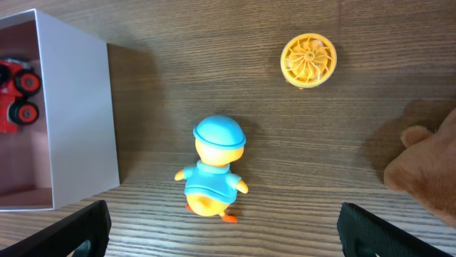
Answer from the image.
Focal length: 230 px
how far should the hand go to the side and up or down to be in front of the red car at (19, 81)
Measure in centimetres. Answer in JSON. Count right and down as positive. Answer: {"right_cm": -26.2, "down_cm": -0.5}
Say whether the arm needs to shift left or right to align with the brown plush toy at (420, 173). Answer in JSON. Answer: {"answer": "right"}
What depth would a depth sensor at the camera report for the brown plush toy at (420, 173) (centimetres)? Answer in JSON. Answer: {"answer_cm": 17.9}
